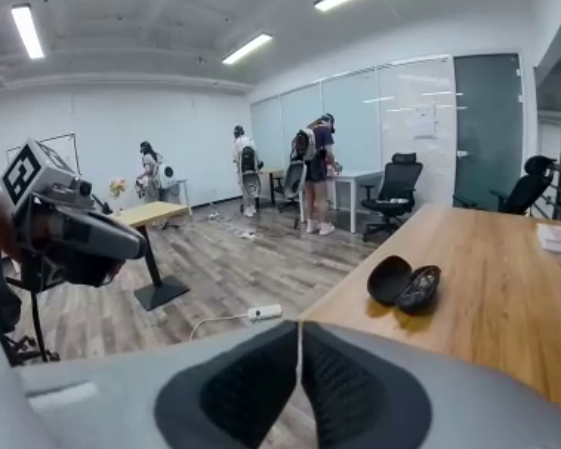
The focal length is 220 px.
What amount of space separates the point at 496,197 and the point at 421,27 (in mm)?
2690

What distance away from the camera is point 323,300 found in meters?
0.464

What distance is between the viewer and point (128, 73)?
10.983 ft

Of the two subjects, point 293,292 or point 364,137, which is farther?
point 364,137

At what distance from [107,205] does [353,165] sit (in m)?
4.535

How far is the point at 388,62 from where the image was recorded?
270.1 cm

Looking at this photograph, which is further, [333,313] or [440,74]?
[440,74]

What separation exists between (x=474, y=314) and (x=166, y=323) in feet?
5.832

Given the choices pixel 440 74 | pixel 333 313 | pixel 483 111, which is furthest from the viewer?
pixel 440 74

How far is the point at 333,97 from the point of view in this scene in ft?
11.683

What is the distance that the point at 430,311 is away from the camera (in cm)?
36.7

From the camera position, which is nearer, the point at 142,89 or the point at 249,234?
the point at 249,234

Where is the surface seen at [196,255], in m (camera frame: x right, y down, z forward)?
(-1.012, 0.376, 2.621)

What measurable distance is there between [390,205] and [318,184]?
3.039 ft

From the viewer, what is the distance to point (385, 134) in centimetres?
310.6

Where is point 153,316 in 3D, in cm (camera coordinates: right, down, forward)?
(-99.6, 71.6, 158.5)

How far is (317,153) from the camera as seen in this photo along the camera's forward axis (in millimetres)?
2645

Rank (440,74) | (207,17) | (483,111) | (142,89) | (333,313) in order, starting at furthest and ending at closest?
(142,89) → (207,17) → (440,74) → (483,111) → (333,313)

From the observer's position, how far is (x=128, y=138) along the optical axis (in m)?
3.831

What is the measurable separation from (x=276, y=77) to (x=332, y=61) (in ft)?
4.892

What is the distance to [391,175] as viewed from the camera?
2.696m

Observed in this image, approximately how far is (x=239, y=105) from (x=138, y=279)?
4.683 meters

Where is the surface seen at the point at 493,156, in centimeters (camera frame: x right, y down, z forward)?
(279.9, -87.9, 212.1)
